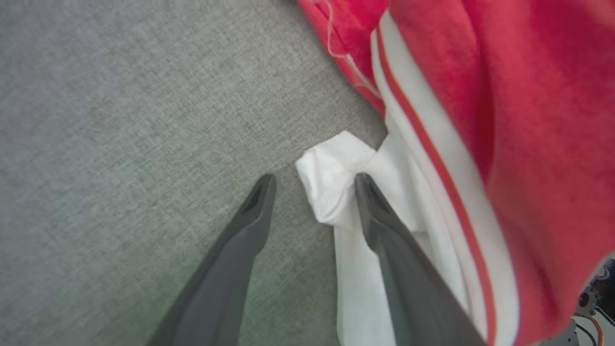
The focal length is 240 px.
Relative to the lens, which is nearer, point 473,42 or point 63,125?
point 473,42

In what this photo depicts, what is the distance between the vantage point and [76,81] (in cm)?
8.5

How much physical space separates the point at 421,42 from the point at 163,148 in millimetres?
97

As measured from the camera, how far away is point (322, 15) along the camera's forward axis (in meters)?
0.092

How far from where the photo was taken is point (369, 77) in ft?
0.316

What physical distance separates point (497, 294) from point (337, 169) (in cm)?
7.3

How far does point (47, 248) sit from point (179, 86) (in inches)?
3.10

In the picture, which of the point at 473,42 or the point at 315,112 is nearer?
the point at 473,42

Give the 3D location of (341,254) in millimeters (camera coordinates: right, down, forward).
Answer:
(15, 38, 98)

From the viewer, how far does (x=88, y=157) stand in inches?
3.35

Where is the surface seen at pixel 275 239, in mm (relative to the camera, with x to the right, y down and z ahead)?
(-13, 30, 96)

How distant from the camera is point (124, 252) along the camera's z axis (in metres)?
0.087

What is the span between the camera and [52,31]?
0.278 feet

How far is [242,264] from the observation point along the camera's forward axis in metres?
0.072

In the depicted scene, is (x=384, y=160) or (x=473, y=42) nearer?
(x=473, y=42)

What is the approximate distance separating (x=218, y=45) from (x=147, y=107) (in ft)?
0.121

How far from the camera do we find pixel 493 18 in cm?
6.0
